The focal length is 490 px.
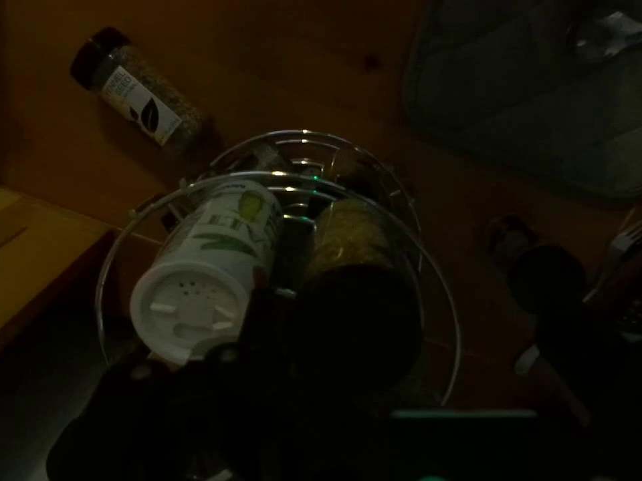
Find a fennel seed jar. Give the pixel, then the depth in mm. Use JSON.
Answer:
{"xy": [144, 97], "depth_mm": 326}

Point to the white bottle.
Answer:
(207, 267)

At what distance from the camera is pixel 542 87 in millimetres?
343

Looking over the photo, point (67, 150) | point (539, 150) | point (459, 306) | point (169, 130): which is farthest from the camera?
point (459, 306)

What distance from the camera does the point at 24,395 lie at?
1.210ft

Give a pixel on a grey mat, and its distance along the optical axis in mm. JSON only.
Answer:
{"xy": [555, 113], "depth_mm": 349}

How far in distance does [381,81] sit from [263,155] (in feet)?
0.356

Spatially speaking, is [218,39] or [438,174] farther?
[438,174]

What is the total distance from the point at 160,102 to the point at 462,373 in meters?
0.343

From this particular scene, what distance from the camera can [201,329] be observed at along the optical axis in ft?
0.563

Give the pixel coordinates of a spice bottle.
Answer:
[354,248]

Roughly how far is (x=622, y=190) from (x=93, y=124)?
40.6 cm

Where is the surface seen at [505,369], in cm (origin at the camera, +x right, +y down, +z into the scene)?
(16.8, 11.8, 44.7)

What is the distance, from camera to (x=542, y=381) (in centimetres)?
44.9

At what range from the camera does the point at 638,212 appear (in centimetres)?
38.1

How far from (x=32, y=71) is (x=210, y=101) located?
135 mm

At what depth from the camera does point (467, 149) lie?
0.366m

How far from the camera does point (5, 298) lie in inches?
11.89

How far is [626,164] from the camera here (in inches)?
14.19

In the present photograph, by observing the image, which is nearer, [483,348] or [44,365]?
[44,365]

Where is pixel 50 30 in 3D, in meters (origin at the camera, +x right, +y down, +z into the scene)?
(-0.195, -0.152, 0.354)

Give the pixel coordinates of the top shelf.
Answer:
[314, 178]
